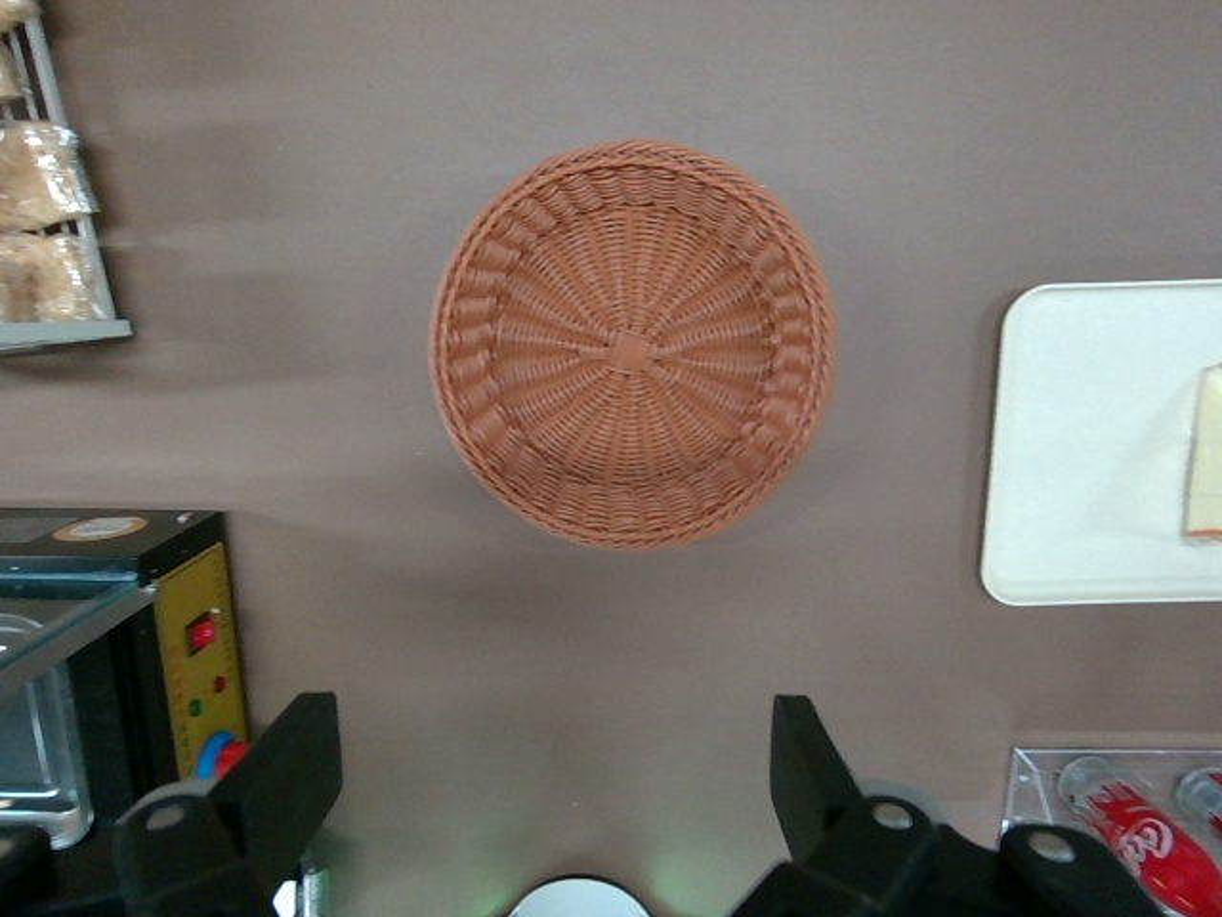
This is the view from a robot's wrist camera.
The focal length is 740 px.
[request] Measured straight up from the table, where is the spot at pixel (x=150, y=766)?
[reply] 12.7 centimetres
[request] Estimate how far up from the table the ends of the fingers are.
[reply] 45.0 centimetres
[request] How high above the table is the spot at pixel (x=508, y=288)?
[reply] 1.7 centimetres
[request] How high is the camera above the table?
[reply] 59.7 centimetres
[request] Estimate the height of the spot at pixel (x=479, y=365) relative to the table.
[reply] 2.5 centimetres
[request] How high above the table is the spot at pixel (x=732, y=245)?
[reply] 1.9 centimetres
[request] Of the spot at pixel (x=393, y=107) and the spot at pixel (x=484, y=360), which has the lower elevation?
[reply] the spot at pixel (x=393, y=107)
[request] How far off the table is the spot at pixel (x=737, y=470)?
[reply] 3.5 centimetres
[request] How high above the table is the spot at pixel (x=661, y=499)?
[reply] 2.8 centimetres
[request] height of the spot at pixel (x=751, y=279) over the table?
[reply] 1.7 centimetres
